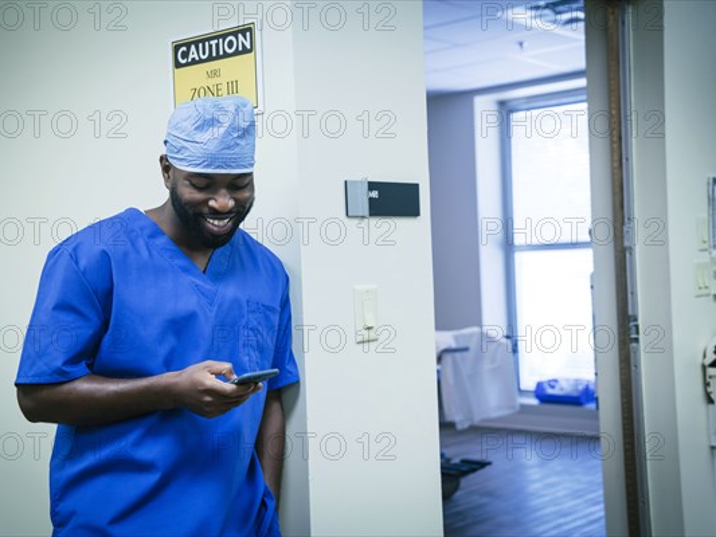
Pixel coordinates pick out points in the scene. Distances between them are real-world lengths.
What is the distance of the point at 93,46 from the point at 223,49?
0.45 meters

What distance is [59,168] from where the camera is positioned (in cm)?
220

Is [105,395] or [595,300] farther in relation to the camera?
[595,300]

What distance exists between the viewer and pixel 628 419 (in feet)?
9.41

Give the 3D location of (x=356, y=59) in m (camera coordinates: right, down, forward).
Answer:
(0.00, -0.46, 1.90)

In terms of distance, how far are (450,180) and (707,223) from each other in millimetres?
3519

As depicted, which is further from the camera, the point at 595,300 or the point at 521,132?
the point at 521,132

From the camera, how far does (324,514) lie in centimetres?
182

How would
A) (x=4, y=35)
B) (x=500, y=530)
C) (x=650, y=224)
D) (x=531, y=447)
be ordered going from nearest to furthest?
(x=4, y=35), (x=650, y=224), (x=500, y=530), (x=531, y=447)

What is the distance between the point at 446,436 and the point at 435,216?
1.69 meters

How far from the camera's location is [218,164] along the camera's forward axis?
1.51 m

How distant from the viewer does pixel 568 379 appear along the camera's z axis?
20.3 ft

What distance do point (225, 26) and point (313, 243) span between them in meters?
0.52

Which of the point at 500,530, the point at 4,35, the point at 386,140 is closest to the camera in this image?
the point at 386,140

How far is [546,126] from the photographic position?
21.7 feet

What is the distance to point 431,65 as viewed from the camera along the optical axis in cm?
557

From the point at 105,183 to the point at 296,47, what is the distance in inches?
25.2

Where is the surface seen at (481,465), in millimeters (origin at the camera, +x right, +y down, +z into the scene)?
(661, 1054, 4636)

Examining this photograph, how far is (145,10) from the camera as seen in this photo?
78.7 inches

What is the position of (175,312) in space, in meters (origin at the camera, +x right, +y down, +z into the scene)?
(-0.32, 0.08, 1.53)

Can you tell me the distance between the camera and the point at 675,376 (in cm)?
285

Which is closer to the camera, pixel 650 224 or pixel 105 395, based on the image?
pixel 105 395

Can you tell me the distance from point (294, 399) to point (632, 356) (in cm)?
148
